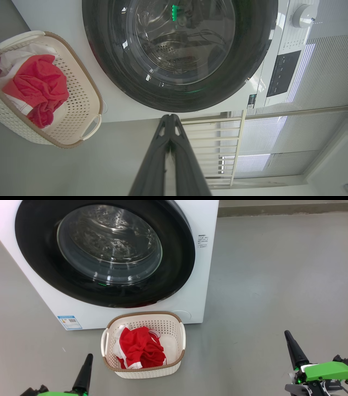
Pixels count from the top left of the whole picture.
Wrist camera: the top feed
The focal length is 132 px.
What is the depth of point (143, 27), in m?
0.383
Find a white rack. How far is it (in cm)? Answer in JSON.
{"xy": [212, 139], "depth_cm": 177.6}
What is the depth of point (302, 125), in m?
1.703
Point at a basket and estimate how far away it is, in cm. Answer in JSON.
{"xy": [73, 67], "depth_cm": 41.1}
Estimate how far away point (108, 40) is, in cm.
34.5
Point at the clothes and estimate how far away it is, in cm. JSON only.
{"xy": [40, 82], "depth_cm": 29.3}
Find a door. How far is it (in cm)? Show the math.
Position in the image: (114, 76)
Endpoints: (95, 56), (265, 56)
Size in pixels = 265 - 95 = 170 px
True size: about 45.6 cm
Depth = focal length * true size / size in pixels = 132 * 45.6 / 170 = 35.4 cm
